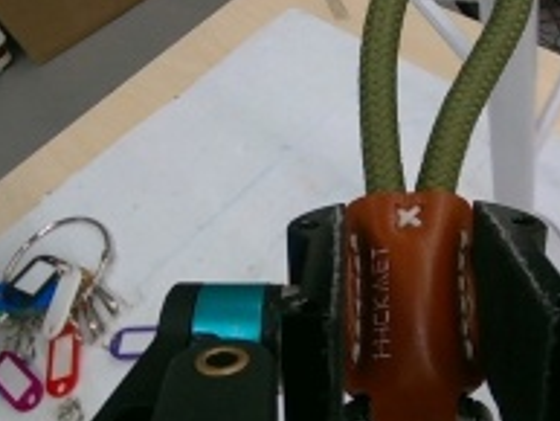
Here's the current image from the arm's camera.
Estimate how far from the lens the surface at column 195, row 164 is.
The surface at column 195, row 164 sits about 19.1 in away.
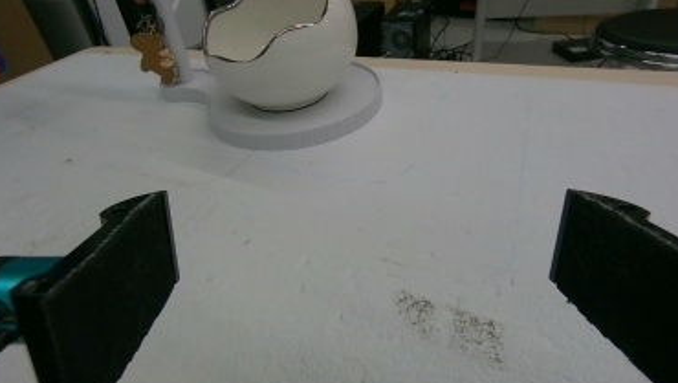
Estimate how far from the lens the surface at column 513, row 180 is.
The surface at column 513, row 180 sits about 10.5 in away.
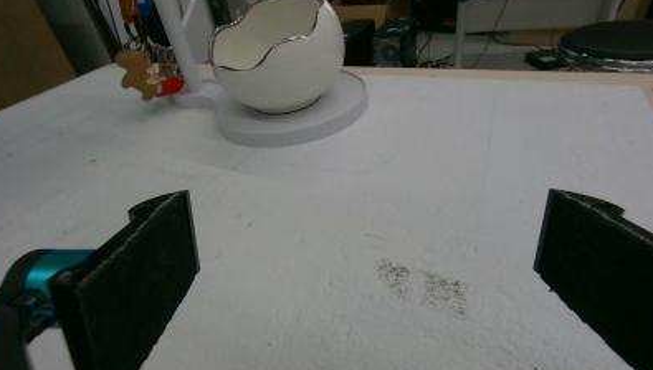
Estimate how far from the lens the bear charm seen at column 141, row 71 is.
The bear charm seen at column 141, row 71 sits about 16.2 in away.
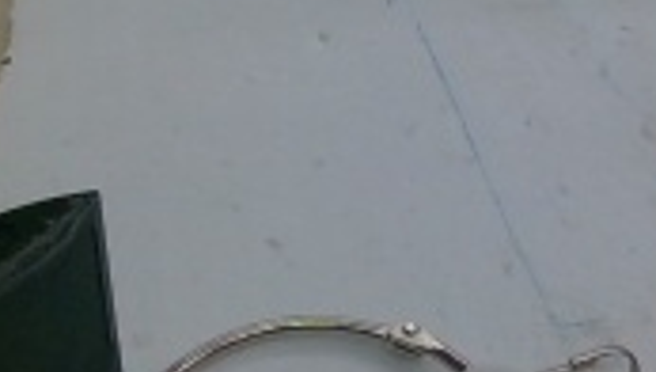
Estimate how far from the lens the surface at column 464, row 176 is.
The surface at column 464, row 176 sits about 9.0 in away.
